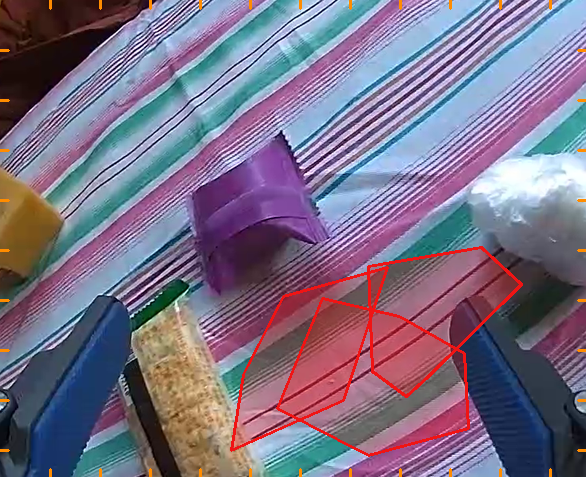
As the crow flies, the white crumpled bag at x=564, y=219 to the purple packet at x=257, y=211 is 4.6 inches.
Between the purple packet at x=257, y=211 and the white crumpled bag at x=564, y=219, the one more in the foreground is the white crumpled bag.
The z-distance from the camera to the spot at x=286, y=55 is 10.4 inches.
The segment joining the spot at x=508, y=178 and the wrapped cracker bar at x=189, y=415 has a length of 6.0 inches.
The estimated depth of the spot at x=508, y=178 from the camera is 6.2 inches.
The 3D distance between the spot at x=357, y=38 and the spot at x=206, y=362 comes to 7.1 inches.
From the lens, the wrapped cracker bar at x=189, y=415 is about 7.6 inches away.
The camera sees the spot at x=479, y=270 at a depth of 7.1 inches.
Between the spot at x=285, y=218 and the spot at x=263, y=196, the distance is 0.5 inches.
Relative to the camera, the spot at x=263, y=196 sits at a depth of 8.0 inches.
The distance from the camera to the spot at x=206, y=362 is 8.1 inches.
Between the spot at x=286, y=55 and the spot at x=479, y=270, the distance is 6.3 inches.
